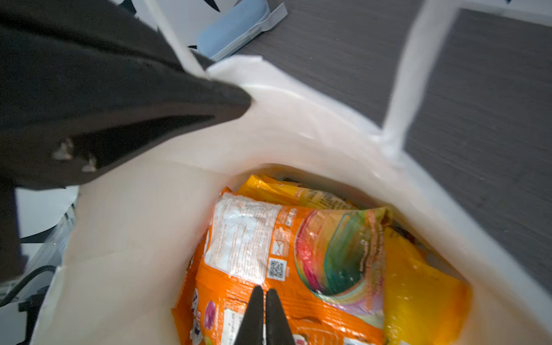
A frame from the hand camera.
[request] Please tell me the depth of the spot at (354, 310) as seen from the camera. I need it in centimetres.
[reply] 13.9
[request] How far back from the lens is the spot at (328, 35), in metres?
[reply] 0.406
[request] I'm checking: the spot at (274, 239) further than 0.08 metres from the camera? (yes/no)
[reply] Yes
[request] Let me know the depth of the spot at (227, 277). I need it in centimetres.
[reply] 16.5
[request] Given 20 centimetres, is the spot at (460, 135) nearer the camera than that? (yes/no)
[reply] No
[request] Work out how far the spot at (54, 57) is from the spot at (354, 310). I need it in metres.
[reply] 0.177
